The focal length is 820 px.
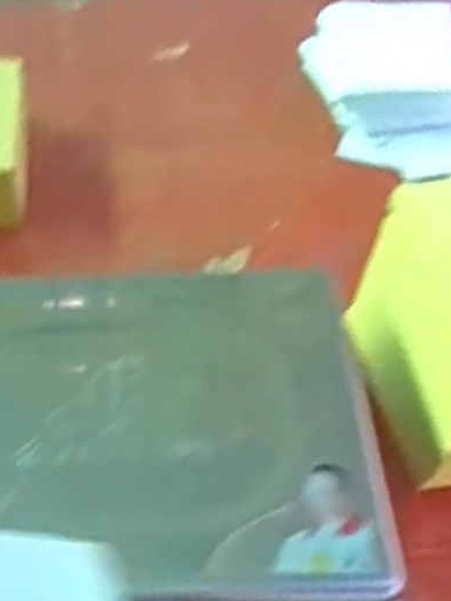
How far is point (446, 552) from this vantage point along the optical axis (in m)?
0.54

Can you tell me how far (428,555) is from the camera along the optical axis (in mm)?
536

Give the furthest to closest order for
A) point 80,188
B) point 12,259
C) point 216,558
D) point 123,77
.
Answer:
1. point 123,77
2. point 80,188
3. point 12,259
4. point 216,558

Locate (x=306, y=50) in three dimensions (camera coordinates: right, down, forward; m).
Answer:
(0.079, -0.256, 0.897)

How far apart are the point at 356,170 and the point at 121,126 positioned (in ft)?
0.76

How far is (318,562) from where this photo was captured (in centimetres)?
42.1

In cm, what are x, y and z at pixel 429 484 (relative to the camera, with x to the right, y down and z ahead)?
(13.7, 12.7, 57.1)

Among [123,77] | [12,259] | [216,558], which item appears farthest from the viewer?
[123,77]

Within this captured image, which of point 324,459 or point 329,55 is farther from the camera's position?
point 329,55

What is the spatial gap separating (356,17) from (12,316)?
530 mm

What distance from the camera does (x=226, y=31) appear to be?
36.70 inches

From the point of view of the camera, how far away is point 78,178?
771 millimetres

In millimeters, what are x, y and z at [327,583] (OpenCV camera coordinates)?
(52, 145, 417)

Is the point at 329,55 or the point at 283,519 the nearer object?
the point at 283,519

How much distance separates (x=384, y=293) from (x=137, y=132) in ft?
1.14

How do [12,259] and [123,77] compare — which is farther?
[123,77]

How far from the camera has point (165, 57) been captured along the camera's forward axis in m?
0.90

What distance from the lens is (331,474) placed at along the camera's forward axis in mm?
458

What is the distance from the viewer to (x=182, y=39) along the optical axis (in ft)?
3.00

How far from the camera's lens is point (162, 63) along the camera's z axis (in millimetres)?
891

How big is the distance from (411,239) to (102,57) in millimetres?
445

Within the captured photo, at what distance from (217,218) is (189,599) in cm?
43.2

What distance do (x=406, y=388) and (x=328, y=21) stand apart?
0.46 metres
